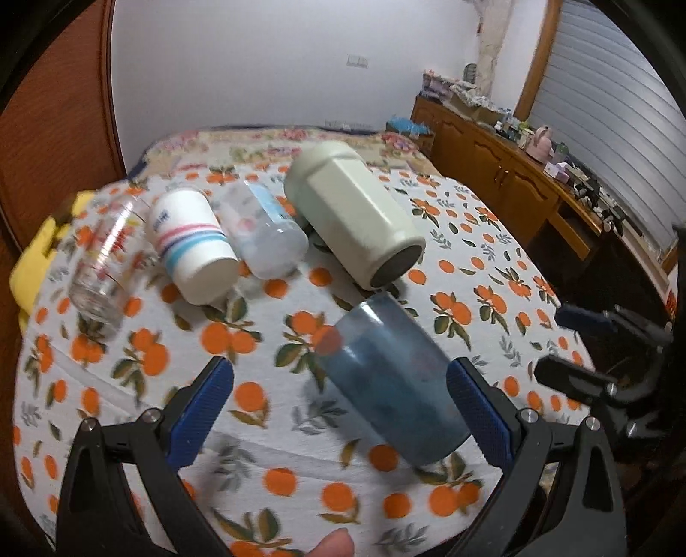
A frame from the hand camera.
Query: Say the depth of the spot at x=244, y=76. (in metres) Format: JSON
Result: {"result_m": 1.399}
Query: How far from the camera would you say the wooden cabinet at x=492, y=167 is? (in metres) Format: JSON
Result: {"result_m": 1.304}
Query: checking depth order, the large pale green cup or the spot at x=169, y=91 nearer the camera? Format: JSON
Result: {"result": "large pale green cup"}
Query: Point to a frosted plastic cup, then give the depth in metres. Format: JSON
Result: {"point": [266, 231], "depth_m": 0.196}
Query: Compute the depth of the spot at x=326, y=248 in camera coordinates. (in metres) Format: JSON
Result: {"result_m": 0.267}
